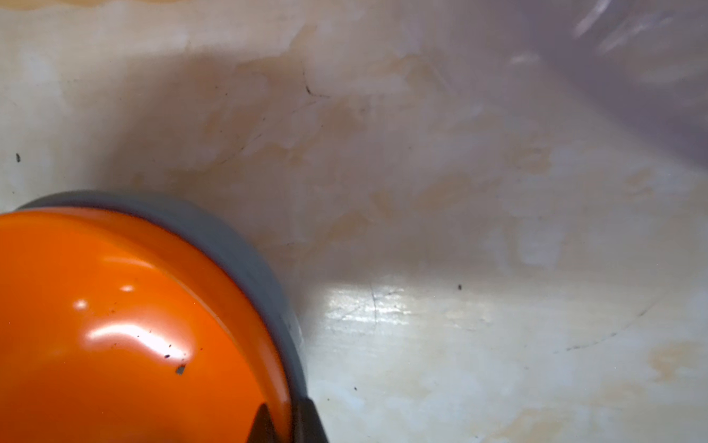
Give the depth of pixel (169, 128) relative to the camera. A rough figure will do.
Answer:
Approx. 12 cm.
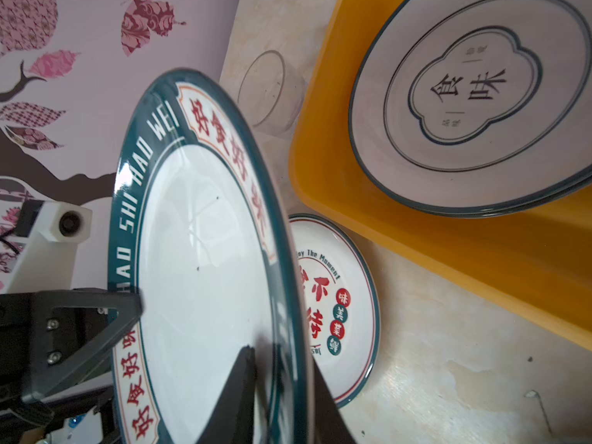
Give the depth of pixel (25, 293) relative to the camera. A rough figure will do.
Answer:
Approx. 17 cm.
